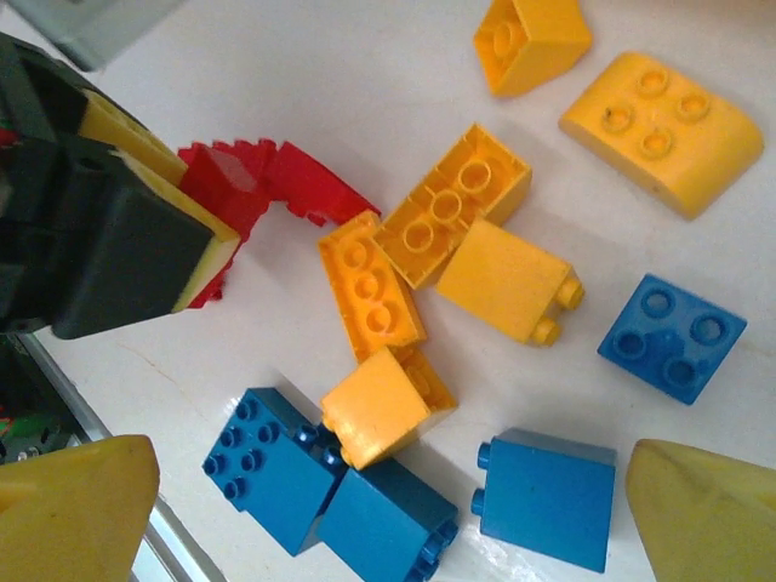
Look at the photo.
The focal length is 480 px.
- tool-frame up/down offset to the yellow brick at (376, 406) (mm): 48 down
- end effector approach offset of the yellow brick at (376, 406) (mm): 73
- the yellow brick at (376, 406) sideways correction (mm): 6 to the left
